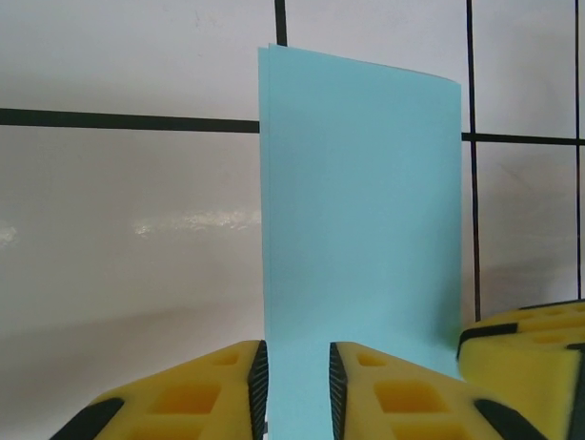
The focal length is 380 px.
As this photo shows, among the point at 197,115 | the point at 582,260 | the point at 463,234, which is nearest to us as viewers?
the point at 197,115

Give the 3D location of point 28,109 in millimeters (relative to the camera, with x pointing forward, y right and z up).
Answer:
(92, -65, 27)

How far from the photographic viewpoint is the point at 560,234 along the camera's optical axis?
21.7 centimetres

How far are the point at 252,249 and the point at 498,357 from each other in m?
0.092

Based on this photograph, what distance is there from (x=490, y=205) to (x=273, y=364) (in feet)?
0.426

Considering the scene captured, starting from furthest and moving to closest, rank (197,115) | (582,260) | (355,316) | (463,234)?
(582,260), (463,234), (355,316), (197,115)

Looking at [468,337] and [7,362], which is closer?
[7,362]

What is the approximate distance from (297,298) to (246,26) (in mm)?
91

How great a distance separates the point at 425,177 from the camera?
16.1cm

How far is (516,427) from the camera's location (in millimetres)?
56

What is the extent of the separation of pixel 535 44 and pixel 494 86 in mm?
46

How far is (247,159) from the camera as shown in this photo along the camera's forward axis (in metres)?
0.121

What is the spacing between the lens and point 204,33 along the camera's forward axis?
0.113 meters

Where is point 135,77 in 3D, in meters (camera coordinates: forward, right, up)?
(0.104, -0.044, 0.039)

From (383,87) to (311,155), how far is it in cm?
4.4

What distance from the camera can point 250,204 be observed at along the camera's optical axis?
12.2 cm

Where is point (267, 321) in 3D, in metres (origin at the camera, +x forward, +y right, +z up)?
(0.126, -0.008, -0.034)

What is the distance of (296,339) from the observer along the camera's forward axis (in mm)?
131

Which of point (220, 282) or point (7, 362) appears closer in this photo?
point (7, 362)

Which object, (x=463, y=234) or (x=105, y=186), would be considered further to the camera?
(x=463, y=234)

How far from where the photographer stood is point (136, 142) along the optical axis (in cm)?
10.5

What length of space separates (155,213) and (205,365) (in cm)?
4.9

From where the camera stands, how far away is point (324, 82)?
0.134 metres
